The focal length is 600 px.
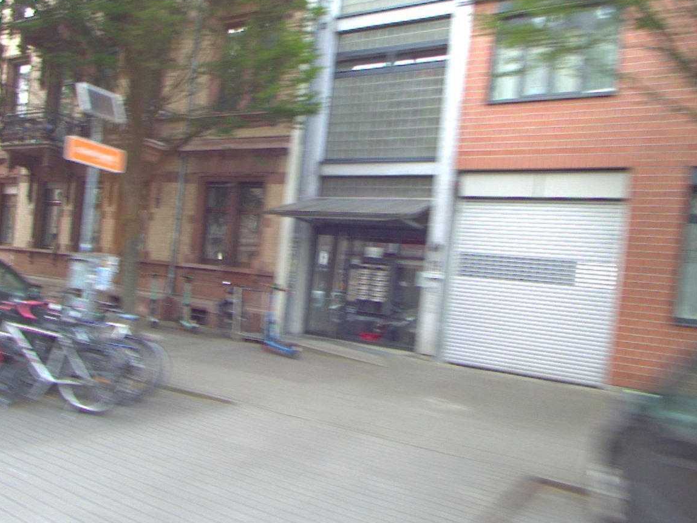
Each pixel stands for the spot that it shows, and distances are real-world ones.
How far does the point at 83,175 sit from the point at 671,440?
17993mm

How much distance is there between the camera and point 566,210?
1129 cm

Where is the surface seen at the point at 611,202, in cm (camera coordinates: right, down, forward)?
(467, -99, 1091)

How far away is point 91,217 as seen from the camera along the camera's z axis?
18.6 metres

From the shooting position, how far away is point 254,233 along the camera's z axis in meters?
19.8

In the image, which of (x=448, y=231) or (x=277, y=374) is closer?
(x=277, y=374)

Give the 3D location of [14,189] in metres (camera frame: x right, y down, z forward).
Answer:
(-11.47, -2.37, 20.52)

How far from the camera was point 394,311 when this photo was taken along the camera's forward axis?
14798 mm

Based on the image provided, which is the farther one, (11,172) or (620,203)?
(11,172)

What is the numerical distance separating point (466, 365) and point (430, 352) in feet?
2.53

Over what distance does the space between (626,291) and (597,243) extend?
1.02m

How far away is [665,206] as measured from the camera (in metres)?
10.3

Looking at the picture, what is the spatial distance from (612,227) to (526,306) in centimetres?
200

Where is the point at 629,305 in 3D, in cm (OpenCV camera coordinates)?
(482, 73, 1040)

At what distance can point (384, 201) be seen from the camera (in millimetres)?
13126

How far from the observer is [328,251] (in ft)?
49.0

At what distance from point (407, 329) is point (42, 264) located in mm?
11867

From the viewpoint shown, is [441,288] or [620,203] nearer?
[620,203]

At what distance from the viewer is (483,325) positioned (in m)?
11.8

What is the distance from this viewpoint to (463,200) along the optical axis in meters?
12.3

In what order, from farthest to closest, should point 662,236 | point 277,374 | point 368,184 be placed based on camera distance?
point 368,184
point 662,236
point 277,374

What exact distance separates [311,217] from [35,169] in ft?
39.0

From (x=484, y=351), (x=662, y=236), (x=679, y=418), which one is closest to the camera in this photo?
(x=679, y=418)
